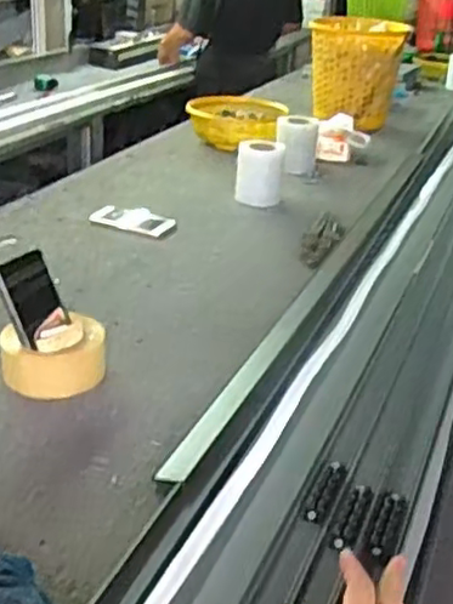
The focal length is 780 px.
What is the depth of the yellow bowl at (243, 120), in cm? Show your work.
Edge pixels: (185, 112), (288, 112)
Physical size ≈ 23.6 cm
Apparent size = 288 − 185 = 103 px
Distance from the camera = focal length × physical size ÷ apparent size = 780 × 23.6 ÷ 103 = 178.7 cm
